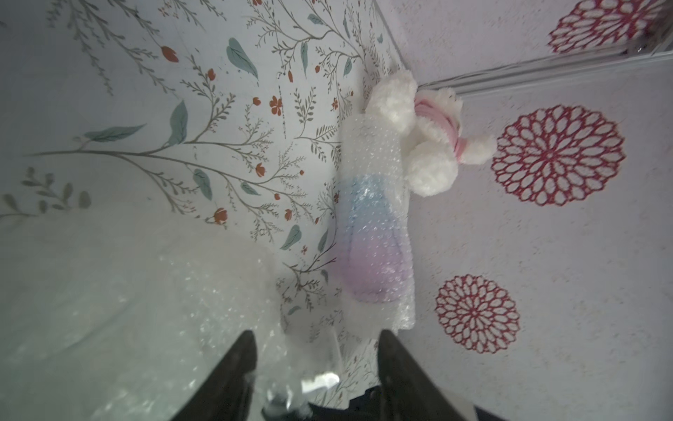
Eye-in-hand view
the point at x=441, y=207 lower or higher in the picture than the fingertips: higher
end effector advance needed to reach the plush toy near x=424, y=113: 38.7 centimeters
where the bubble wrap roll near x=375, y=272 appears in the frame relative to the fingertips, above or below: above
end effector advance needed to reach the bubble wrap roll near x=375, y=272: 15.7 centimeters
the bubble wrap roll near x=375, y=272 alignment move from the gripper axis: right 6.6 centimeters and down 10.4 centimeters
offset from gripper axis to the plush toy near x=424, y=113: right 18.8 centimeters and up 4.1 centimeters
